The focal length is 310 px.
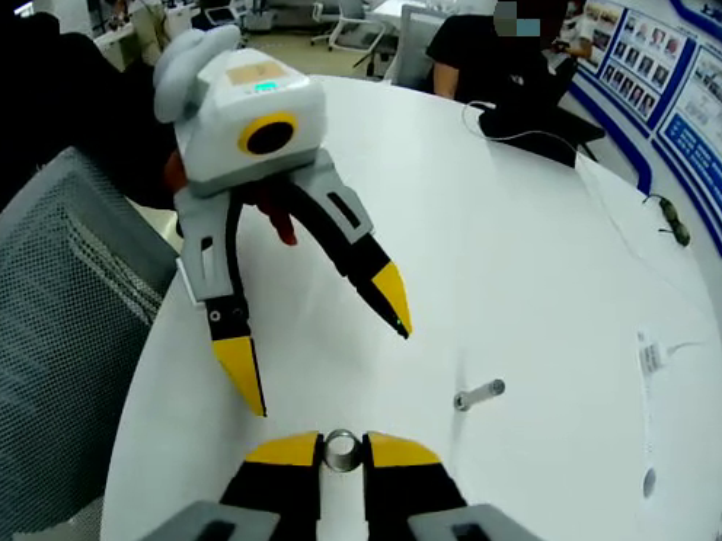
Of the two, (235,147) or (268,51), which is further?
(268,51)

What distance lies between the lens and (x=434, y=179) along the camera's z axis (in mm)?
380

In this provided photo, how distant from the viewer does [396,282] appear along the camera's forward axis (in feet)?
0.606

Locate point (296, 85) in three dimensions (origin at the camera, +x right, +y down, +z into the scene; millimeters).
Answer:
(-26, -79, 110)

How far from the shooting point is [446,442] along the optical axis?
207mm

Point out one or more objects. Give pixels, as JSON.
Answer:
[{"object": "spring", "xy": [339, 451]}]

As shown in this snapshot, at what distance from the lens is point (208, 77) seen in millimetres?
101

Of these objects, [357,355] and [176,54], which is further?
[357,355]

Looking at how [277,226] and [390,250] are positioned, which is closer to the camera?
[277,226]

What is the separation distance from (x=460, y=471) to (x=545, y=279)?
0.235 metres

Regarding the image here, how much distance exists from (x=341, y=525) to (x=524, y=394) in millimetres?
193

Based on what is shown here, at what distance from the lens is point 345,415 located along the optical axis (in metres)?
0.212

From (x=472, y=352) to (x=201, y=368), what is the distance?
0.231 metres

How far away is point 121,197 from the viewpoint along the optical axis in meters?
0.199

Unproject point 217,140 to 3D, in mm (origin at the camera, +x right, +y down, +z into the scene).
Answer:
(-58, -54, 108)

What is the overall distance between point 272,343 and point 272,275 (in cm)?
6.5

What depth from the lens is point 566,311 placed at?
29.6 cm

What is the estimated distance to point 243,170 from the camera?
14.0cm
